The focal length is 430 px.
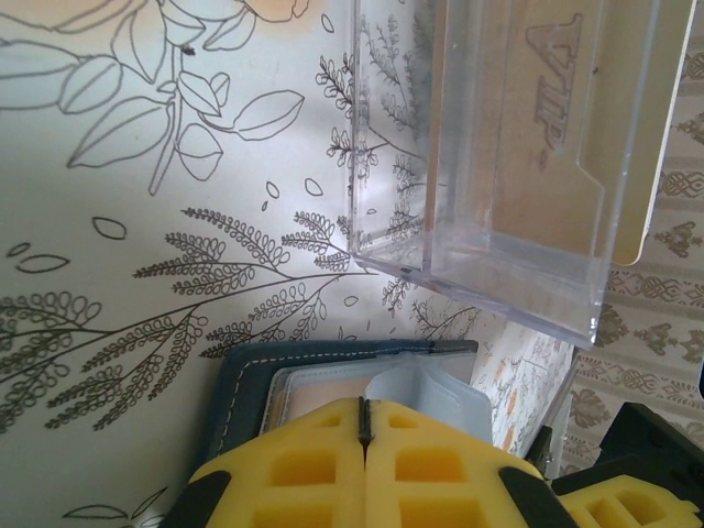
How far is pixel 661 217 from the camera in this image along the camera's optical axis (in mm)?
561

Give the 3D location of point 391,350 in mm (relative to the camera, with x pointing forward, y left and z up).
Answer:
(146, -12, -29)

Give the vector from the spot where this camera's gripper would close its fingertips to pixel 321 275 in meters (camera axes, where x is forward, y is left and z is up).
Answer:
(0.018, 0.011, 0.032)

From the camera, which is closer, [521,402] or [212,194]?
[212,194]

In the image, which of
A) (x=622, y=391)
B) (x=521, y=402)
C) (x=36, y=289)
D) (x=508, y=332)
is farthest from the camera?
(x=622, y=391)

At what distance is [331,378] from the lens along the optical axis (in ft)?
0.375

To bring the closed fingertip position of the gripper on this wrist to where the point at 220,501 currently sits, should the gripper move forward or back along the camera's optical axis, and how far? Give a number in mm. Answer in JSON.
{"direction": "back", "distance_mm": 38}

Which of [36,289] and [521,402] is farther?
[521,402]

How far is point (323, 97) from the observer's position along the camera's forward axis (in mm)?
101

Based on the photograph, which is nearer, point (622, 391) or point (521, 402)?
point (521, 402)

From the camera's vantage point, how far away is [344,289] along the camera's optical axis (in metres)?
0.121

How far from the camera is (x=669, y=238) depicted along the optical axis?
56.0 centimetres

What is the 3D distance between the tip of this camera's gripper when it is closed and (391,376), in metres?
0.052

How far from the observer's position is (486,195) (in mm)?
118

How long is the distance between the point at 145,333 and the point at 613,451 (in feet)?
0.585

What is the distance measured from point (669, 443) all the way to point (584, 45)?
14.0 centimetres

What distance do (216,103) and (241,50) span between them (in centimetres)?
1.2

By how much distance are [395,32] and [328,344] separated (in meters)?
0.089

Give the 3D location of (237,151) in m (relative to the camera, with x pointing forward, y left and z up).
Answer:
(0.083, 0.023, 0.022)

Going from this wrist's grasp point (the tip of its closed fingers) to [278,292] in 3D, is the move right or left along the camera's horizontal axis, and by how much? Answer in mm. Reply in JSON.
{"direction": "left", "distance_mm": 20}

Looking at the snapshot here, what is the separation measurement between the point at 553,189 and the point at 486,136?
2.5 centimetres

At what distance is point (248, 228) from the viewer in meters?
0.089

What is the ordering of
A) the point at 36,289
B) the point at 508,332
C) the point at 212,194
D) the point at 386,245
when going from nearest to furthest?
the point at 36,289
the point at 212,194
the point at 386,245
the point at 508,332

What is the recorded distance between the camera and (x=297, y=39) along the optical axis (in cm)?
9.1

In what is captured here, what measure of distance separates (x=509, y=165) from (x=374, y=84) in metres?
0.042

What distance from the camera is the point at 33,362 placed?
0.201 ft

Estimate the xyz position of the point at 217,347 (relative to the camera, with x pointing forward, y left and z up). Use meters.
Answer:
(0.088, 0.028, -0.017)
